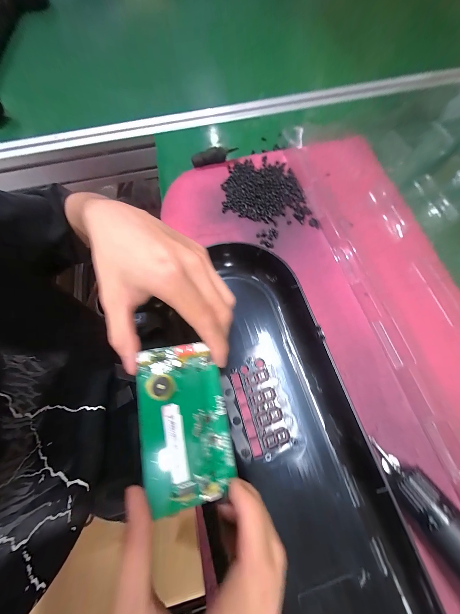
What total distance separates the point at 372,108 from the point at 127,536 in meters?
0.594

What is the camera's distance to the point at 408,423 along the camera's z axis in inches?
8.34

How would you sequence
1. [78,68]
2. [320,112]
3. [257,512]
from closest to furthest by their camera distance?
[257,512] → [320,112] → [78,68]

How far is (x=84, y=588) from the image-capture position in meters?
0.384

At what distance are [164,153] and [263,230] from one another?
27.3 cm

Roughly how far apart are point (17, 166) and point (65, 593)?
76.0 cm

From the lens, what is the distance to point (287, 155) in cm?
32.7

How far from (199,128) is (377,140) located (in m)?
0.285

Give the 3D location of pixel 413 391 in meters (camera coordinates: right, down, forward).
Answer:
(0.184, 0.084, 0.220)

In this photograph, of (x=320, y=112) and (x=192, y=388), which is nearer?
(x=192, y=388)

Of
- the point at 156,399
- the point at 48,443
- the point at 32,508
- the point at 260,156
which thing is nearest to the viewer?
the point at 156,399

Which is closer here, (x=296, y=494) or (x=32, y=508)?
(x=296, y=494)

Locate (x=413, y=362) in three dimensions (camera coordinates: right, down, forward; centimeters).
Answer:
(19.1, 5.8, 22.7)

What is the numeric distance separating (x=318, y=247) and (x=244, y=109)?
29.9 cm

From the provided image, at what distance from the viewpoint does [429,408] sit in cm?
21.3

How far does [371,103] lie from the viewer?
14.28 inches

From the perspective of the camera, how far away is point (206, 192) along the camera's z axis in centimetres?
31.4

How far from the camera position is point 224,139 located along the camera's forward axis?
0.377m

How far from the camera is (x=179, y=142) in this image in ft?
1.265

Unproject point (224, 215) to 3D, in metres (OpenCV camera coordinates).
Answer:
(-0.008, -0.126, 0.301)

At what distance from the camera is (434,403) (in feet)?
0.703

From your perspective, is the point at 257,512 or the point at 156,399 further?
the point at 156,399

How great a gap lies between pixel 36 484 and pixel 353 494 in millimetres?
327
